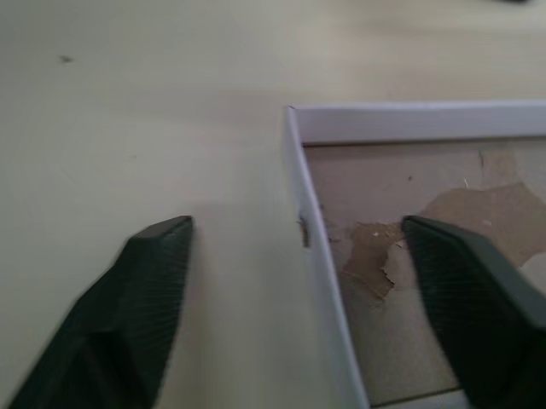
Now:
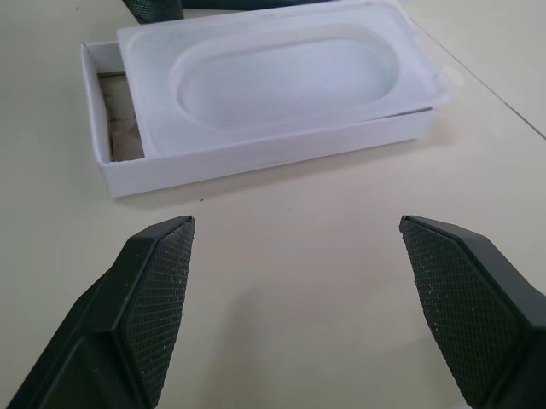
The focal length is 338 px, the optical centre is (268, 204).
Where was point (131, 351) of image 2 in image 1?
on the gripper
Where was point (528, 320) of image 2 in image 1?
on the gripper
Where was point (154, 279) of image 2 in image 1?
on the gripper
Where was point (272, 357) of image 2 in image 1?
out of view
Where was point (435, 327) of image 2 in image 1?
on the gripper
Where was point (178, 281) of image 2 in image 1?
on the gripper
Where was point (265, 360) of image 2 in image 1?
out of view
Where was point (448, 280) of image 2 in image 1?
on the gripper
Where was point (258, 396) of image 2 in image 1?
out of view
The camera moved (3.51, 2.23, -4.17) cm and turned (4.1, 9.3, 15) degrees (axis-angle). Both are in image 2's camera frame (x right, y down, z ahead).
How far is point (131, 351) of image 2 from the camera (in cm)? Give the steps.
In image 1: it moves with the camera, so can't triangulate
Depth ~ 5.8 cm
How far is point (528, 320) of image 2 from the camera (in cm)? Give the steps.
In image 1: it moves with the camera, so can't triangulate
Depth ~ 5.5 cm
